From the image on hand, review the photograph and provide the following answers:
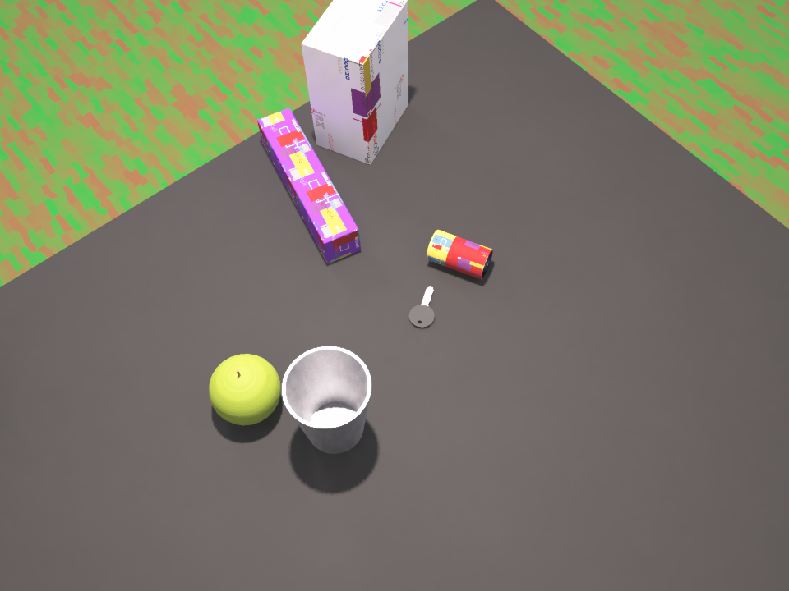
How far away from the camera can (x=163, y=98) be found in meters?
2.071

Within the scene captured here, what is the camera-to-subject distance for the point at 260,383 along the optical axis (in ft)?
2.579

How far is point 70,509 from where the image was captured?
2.589ft

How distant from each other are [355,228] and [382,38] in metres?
0.191

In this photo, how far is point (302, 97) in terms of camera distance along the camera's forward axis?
6.772 feet

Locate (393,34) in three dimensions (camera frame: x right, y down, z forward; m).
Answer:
(-0.001, -0.268, 0.891)

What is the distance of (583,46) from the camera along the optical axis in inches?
83.75

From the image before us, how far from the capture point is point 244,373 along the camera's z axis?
0.786 meters

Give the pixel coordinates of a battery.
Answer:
(459, 254)

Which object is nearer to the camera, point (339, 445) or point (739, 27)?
point (339, 445)

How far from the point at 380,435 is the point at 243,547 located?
15.8 cm

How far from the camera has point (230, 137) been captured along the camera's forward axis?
2007 millimetres

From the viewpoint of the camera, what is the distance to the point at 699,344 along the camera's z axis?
85.9 cm

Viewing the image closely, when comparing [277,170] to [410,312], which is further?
[277,170]

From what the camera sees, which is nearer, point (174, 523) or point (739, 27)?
point (174, 523)

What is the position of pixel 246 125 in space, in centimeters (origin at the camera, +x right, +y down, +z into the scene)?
(-34.2, -39.4, 202.3)

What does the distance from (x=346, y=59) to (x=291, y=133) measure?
133 mm

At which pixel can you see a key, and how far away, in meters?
(422, 312), 0.880 meters

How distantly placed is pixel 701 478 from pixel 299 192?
1.585 feet
